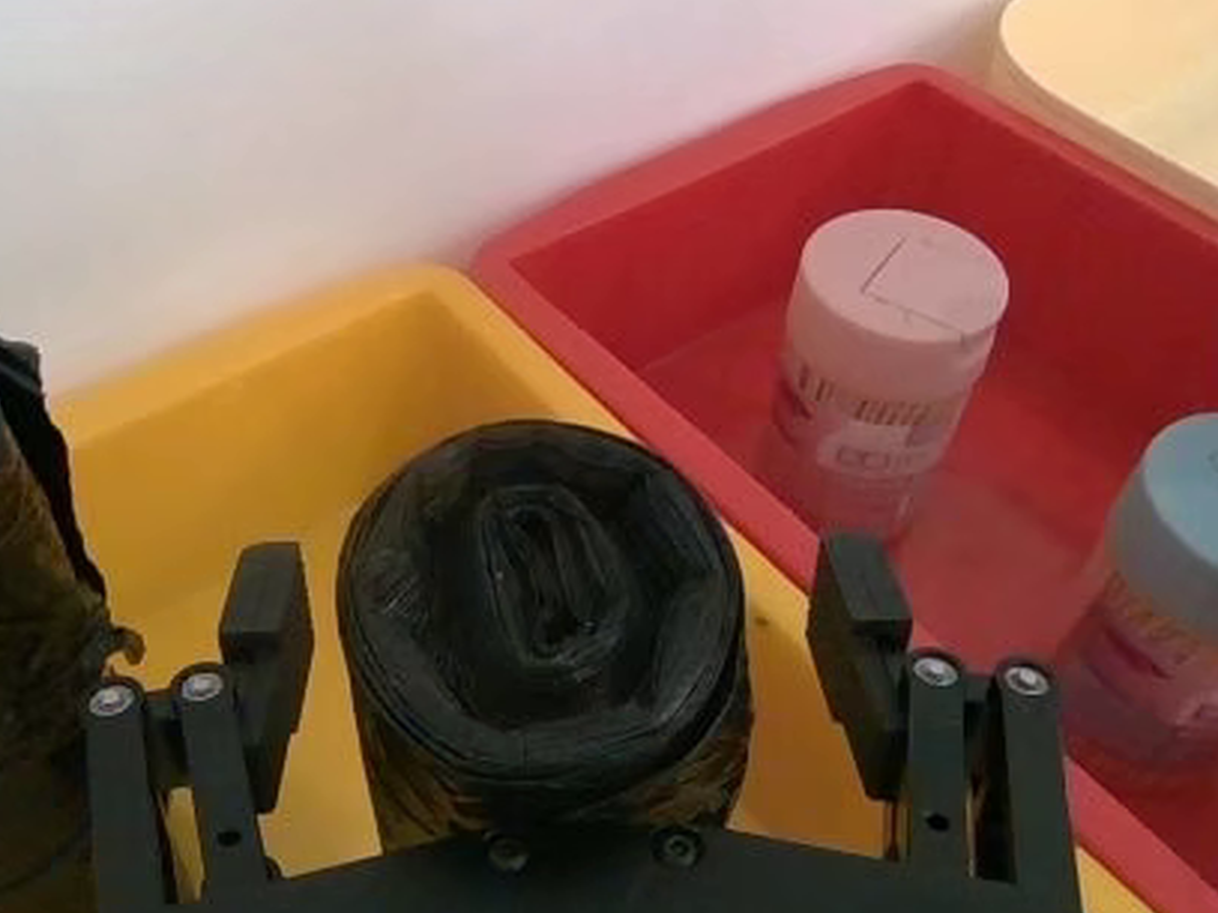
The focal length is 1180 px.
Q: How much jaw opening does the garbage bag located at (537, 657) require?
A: 0.048m.
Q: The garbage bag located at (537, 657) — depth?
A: 0.133m.
